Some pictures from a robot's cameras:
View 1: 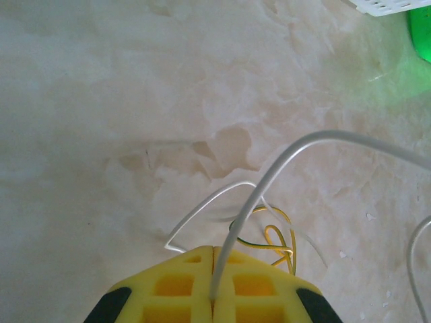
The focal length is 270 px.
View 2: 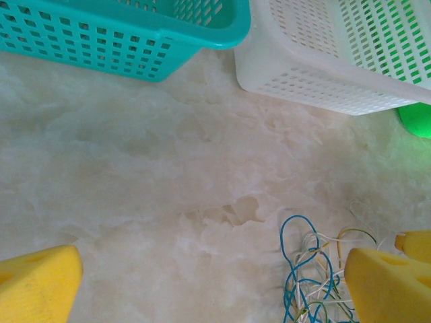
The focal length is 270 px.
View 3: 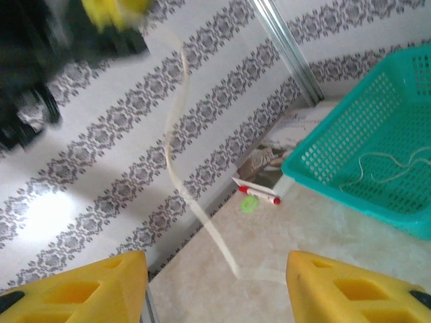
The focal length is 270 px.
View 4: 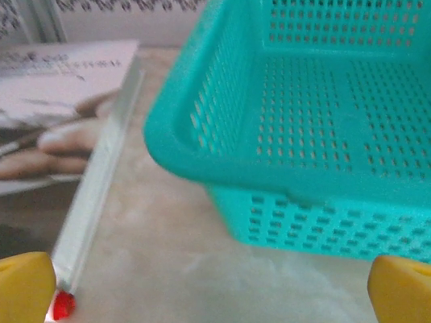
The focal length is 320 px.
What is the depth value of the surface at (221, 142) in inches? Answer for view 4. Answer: 8.4 inches.
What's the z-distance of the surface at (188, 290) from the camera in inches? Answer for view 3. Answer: 22.5 inches.
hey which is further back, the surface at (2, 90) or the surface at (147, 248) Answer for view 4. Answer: The surface at (2, 90).
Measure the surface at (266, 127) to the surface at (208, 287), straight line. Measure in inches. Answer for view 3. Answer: 18.9 inches.
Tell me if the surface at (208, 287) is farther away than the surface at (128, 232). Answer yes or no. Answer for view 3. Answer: No.
